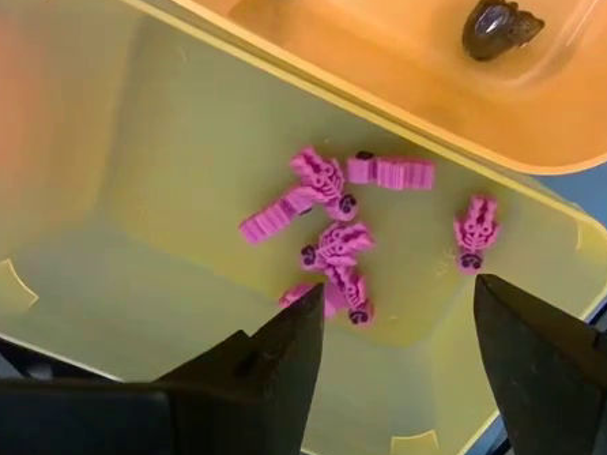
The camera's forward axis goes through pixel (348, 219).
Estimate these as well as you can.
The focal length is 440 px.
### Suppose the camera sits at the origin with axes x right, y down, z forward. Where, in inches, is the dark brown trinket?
(2.0, -2.5, 5.7)

